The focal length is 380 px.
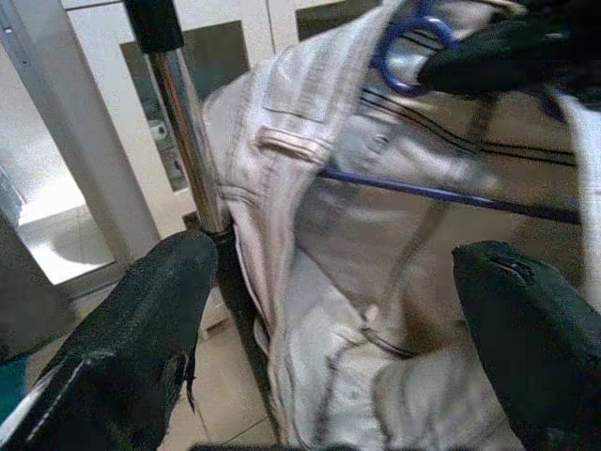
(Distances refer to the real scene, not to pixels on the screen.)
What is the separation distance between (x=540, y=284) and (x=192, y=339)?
7.1 centimetres

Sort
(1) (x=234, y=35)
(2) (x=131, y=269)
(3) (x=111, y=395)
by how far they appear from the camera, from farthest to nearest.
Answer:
(1) (x=234, y=35)
(2) (x=131, y=269)
(3) (x=111, y=395)

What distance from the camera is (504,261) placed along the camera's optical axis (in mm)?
81

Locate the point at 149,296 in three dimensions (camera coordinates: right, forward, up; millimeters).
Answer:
(-28, 69, -12)

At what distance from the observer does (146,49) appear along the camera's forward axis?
196 millimetres

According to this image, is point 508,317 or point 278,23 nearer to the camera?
point 508,317

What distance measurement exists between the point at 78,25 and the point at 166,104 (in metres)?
0.580

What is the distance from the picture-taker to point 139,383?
0.210 feet

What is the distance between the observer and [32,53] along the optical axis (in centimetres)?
89.7

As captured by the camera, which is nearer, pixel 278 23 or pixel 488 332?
pixel 488 332

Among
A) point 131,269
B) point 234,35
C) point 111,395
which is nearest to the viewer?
point 111,395

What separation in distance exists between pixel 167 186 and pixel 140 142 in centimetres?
10.8

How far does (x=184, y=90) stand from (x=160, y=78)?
0.045 ft

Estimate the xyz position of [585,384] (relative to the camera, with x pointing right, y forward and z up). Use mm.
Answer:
(46, 63, -26)

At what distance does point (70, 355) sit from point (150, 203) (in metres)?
0.837

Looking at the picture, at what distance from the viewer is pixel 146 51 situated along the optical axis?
0.197 meters

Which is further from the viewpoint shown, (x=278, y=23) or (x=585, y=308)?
(x=278, y=23)

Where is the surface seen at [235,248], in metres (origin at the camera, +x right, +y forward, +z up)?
(-0.049, 0.274, -0.015)

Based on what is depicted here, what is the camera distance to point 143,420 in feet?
0.219

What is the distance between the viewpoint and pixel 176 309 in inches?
2.93

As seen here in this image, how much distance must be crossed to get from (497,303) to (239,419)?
3.058ft

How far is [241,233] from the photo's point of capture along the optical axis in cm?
26.6

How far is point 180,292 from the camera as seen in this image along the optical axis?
7.7 centimetres
